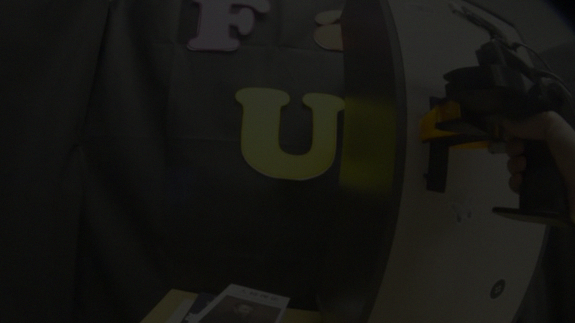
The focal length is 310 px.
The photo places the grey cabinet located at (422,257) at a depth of 42cm.
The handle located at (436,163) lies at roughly 39cm from the camera.
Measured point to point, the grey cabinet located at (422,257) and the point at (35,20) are 117cm apart.
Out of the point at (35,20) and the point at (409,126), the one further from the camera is the point at (35,20).
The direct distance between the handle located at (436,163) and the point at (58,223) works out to 97cm.
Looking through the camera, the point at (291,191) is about 92cm away.
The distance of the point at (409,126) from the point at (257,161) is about 56cm.
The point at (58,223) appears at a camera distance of 70cm.
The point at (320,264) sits 91cm from the camera.
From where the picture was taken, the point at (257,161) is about 91cm away.
